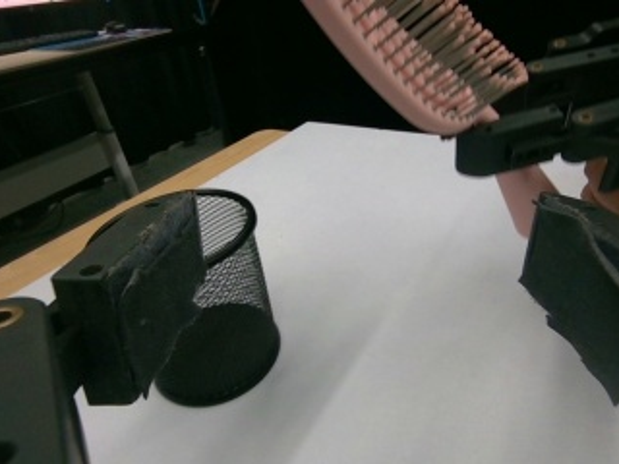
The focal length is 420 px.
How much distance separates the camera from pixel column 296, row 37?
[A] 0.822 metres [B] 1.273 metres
B
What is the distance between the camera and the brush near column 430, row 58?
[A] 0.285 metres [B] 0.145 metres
B
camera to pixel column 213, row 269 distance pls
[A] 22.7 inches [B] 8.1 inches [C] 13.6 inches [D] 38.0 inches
B
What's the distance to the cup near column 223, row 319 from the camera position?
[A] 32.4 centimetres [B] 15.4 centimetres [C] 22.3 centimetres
C
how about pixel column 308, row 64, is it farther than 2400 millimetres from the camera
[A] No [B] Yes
A
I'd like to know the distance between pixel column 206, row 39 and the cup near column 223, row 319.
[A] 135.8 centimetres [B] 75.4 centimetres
A
